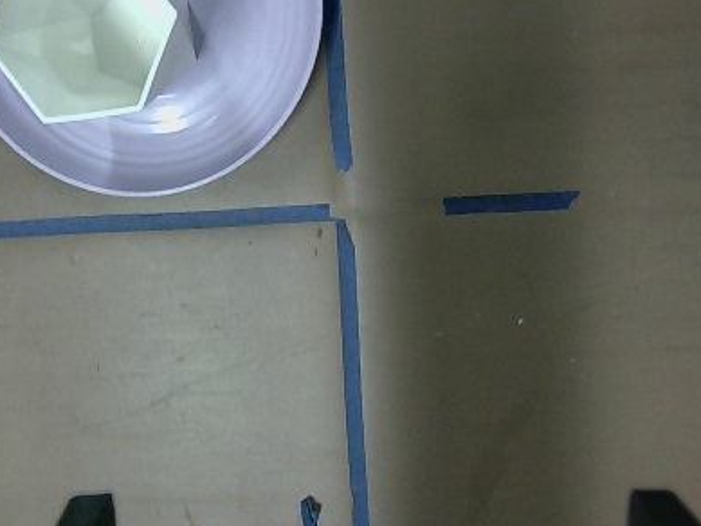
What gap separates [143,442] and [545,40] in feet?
1.060

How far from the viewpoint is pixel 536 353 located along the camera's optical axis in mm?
481

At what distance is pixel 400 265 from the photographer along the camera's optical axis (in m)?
0.470

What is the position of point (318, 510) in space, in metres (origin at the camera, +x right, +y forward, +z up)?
(-0.020, 0.506, -0.146)

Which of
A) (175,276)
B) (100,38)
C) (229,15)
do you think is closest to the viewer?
(100,38)

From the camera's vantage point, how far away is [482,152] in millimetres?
454

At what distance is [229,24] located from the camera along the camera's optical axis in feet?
1.431

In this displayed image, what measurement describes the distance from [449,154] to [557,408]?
158 mm

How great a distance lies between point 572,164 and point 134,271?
0.251 m

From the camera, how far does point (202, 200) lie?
46.4 centimetres

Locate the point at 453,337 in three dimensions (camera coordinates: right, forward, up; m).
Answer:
(0.058, 0.479, -0.042)

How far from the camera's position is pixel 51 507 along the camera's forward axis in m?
0.510

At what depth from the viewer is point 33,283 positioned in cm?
47.8

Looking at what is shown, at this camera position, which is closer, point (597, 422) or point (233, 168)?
point (233, 168)

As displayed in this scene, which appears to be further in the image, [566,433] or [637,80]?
[566,433]

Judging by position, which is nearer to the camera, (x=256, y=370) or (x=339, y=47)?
(x=339, y=47)

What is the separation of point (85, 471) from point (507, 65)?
1.113 feet

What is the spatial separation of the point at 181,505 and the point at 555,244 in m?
0.268

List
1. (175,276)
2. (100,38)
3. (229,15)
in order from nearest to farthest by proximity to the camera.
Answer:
(100,38) < (229,15) < (175,276)

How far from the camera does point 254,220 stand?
0.466 metres

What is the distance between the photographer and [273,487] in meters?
0.503

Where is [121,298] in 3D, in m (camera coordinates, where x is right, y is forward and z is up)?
(-0.132, 0.478, -0.020)

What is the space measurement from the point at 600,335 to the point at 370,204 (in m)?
0.148
